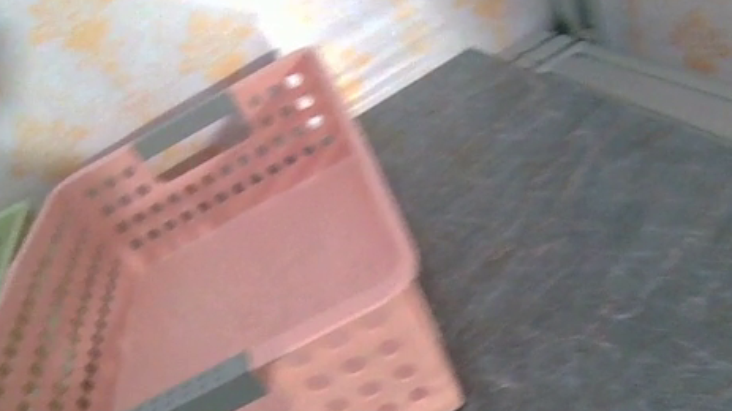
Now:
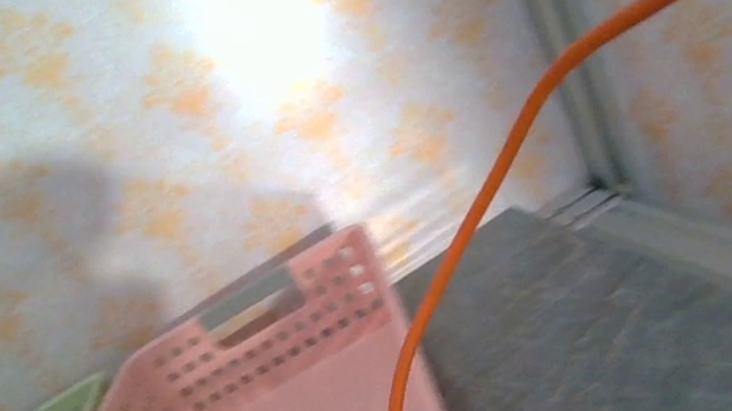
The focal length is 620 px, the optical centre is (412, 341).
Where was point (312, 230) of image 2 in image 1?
[256, 56]
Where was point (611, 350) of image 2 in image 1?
[566, 187]
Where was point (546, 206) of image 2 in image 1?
[507, 48]
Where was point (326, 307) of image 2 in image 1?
[272, 141]
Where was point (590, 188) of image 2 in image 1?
[553, 33]
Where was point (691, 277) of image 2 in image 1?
[651, 118]
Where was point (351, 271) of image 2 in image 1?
[300, 102]
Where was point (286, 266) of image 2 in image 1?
[229, 91]
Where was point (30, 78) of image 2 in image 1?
out of view
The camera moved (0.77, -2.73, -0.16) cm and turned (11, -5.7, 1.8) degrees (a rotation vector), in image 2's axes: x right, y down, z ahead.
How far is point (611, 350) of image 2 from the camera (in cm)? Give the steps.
In image 1: (566, 187)
Lens distortion: small
Without the rotation = (566, 187) rotated by (-11, 5.7, -1.8) degrees = (625, 301)
Shift in y = 301 − 350 = -49 px
Pixels from centre = 301 − 341 = -40 px
Depth = (focal length × move down − pixels from centre × move ahead) / shift = (620 × (-2.73) − (-40) × (-0.16)) / (-49) = (-1692.6 − 6.4) / (-49) = -1699 / (-49) = 34.7 cm
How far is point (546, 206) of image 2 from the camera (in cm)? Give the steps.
In image 1: (507, 48)
Lens distortion: small
Without the rotation = (507, 48) rotated by (-11, 5.7, -1.8) degrees = (556, 176)
Shift in y = 176 − 206 = -30 px
Pixels from centre = 176 − 341 = -165 px
Depth = (focal length × move down − pixels from centre × move ahead) / shift = (620 × (-2.73) − (-165) × (-0.16)) / (-30) = (-1692.6 − 26.4) / (-30) = -1719 / (-30) = 57.3 cm
